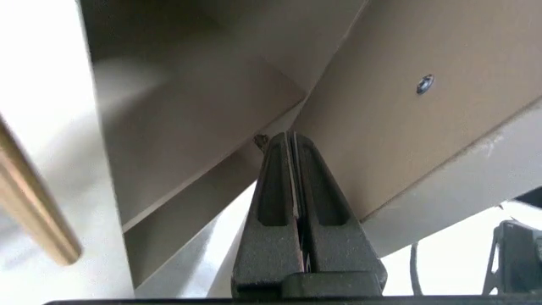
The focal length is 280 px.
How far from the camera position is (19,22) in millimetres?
73

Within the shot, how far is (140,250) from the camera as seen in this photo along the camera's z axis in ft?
1.60

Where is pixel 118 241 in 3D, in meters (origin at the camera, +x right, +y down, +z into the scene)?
(-0.125, 0.071, 0.224)

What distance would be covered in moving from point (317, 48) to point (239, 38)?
0.16 metres

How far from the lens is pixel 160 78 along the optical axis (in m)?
0.39

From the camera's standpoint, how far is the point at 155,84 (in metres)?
0.38

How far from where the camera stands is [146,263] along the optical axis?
0.48 meters

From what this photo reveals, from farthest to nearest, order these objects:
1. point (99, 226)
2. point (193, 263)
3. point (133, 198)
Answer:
point (193, 263) > point (133, 198) > point (99, 226)

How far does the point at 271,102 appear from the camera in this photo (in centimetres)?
43.6

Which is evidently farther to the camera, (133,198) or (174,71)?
(174,71)

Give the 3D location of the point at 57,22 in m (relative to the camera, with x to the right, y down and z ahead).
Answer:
(-0.064, -0.040, 0.081)

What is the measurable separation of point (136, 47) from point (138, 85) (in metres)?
0.08

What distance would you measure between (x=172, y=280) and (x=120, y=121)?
43.5 cm

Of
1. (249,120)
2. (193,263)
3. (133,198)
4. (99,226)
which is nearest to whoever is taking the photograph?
(99,226)

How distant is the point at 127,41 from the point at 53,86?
0.38 m

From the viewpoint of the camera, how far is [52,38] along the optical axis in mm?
84

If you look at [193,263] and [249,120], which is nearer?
[249,120]

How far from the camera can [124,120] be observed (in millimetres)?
331

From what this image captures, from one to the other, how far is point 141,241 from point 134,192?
261 millimetres

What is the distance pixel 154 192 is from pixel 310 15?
1.077 ft

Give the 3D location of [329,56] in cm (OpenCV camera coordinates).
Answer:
(9.1, -15.2, 42.4)

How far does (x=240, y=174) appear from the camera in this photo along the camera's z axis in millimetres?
653

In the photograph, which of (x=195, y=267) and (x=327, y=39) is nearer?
(x=327, y=39)
